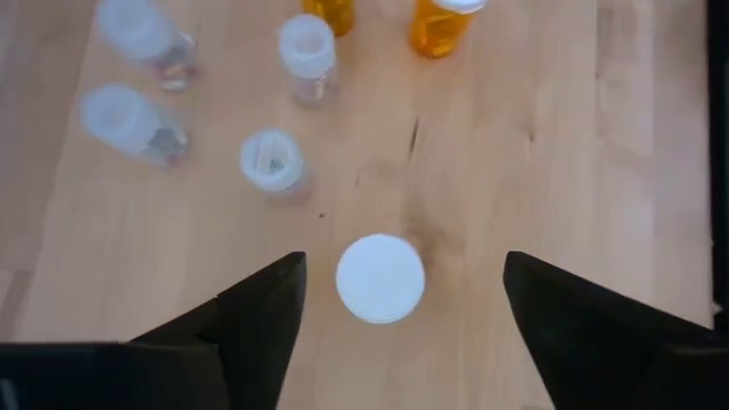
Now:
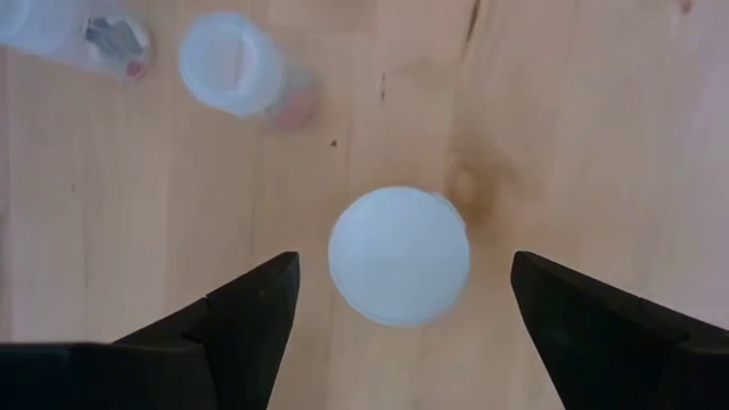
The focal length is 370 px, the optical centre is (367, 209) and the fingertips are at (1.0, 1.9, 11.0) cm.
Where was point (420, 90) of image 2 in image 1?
[382, 181]
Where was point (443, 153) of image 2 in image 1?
[398, 222]
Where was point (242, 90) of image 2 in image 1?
[277, 175]
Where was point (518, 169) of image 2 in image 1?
[448, 233]
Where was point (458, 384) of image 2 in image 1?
[413, 394]
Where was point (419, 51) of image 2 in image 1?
[380, 156]
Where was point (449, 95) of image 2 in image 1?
[400, 184]
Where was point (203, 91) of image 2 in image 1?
[254, 174]
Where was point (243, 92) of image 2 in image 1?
[278, 176]
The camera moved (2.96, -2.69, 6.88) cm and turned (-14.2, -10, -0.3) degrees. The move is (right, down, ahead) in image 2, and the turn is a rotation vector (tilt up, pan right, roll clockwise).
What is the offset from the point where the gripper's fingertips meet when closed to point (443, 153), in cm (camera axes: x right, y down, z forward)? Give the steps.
Same point in image 1: (398, 222)
Lens distortion: small
Corrected for the turn = (398, 222) rotated by (14.2, 10, 0.3) degrees = (467, 128)
Disparity in y = 128 - 153 = -25 px
Pixels from centre = 128 - 209 = -81 px
Depth = (focal length * move down - pixels from centre * move ahead) / disparity = (370 * (-2.69) - (-81) * 6.88) / (-25) = (-995.3 - (-557.28)) / (-25) = -438.02 / (-25) = 17.5 cm
Right of the camera = (x - centre x) * depth / focal length = (443 - 367) * 17.5 / 370 = 3.6 cm
Down from the camera = (y - centre y) * depth / focal length = (153 - 209) * 17.5 / 370 = -2.6 cm
From the fingertips = (right, down, depth) - fingertips = (3.6, -2.6, 17.5) - (1.0, 1.9, 11.0) = (2.6, -4.5, 6.5) cm
Between the fingers? no
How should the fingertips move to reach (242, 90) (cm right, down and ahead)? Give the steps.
Same point in image 1: (277, 175)
Lens distortion: small
Corrected for the turn = (277, 175) rotated by (14.2, 10, 0.3) degrees = (341, 80)
Disparity in x = 341 - 242 = 99 px
Pixels from centre = 341 - 367 = -26 px
Depth = (focal length * move right - pixels from centre * move ahead) / disparity = (370 * 2.96 - (-26) * 6.88) / 99 = (1095.2 - (-178.88)) / 99 = 1274.08 / 99 = 12.9 cm
Right of the camera = (x - centre x) * depth / focal length = (242 - 367) * 12.9 / 370 = -4.4 cm
Down from the camera = (y - centre y) * depth / focal length = (90 - 209) * 12.9 / 370 = -4.1 cm
From the fingertips = (right, down, depth) - fingertips = (-4.4, -4.1, 12.9) - (1.0, 1.9, 11.0) = (-5.4, -6.0, 1.9) cm
Between the fingers? no
